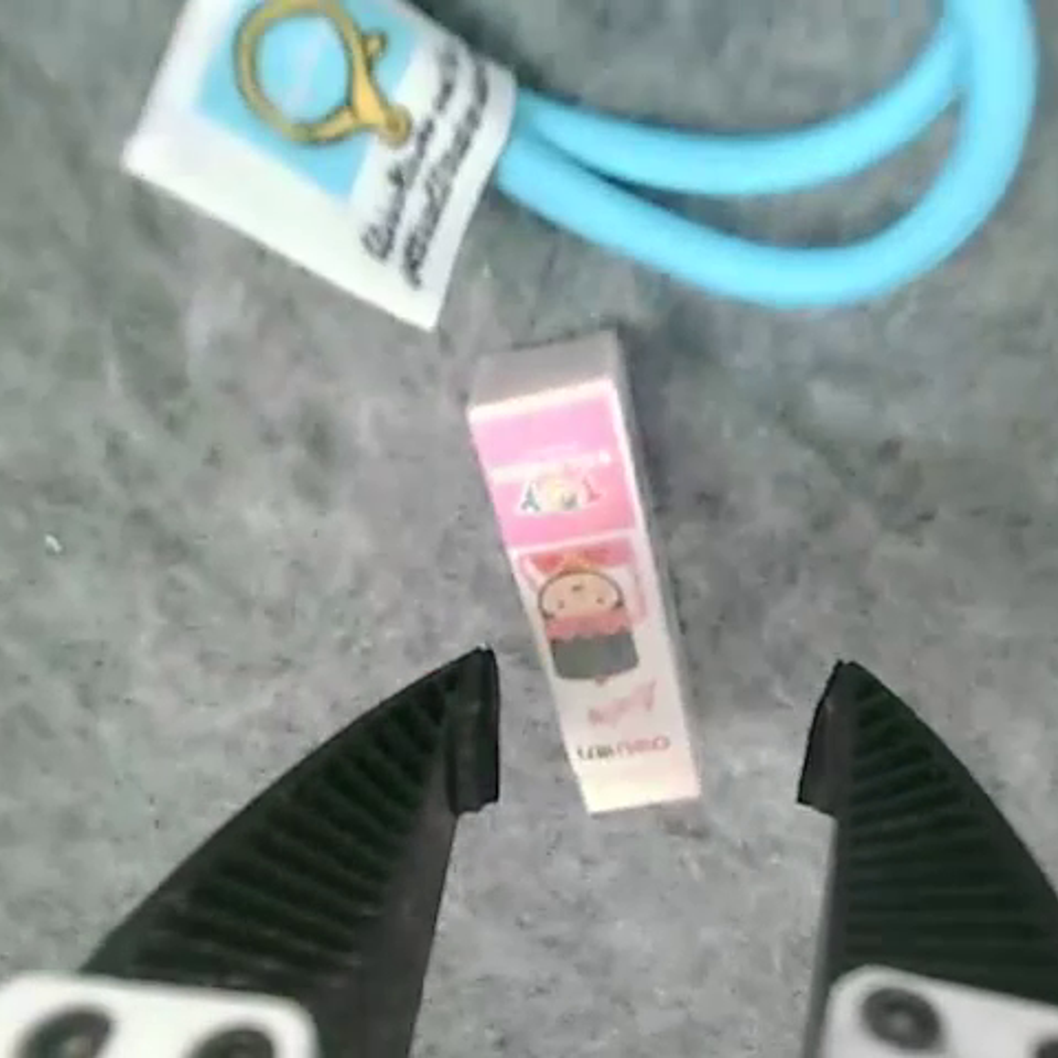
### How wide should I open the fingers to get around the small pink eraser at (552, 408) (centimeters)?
Approximately 1.6cm

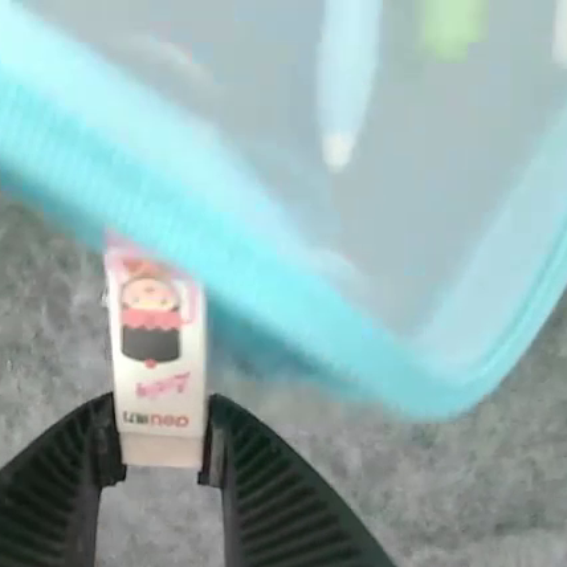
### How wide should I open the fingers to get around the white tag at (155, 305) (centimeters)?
Approximately 1.7cm

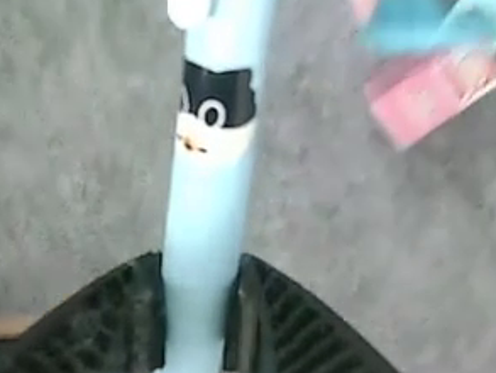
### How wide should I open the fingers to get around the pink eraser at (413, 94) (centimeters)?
Approximately 2.2cm

